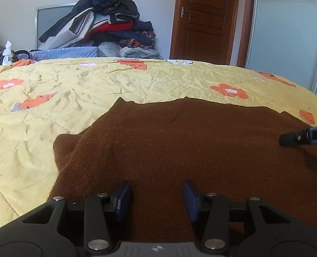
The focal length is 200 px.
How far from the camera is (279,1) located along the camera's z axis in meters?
0.927

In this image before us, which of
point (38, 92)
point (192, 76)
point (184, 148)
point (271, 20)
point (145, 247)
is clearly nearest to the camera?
point (145, 247)

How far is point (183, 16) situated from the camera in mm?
2076

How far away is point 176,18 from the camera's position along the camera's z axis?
2.090 meters

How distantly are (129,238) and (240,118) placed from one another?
23.4 centimetres

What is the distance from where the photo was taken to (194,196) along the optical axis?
0.347 feet

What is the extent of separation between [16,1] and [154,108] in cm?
268.5

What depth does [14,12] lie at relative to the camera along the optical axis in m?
1.639

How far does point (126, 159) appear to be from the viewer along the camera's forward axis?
0.540ft

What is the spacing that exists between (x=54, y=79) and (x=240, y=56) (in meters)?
1.431

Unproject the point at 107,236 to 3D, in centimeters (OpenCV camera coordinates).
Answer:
(-1.9, 3.9, 6.2)

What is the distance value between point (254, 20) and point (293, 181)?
4.973 feet

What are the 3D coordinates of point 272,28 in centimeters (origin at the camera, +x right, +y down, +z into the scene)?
(76.8, -69.0, 105.8)

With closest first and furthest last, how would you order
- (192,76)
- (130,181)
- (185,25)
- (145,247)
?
(145,247) → (130,181) → (192,76) → (185,25)

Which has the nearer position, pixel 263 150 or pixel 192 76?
pixel 263 150

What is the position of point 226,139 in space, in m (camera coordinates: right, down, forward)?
(0.074, 0.012, 0.210)

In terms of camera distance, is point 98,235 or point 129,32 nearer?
point 98,235

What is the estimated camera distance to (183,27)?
84.16 inches

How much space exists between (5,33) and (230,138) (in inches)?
111.10

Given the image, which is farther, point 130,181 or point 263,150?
point 263,150

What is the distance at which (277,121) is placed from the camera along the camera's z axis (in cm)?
28.1

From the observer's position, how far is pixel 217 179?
15.6 centimetres

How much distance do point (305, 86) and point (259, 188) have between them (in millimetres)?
1049
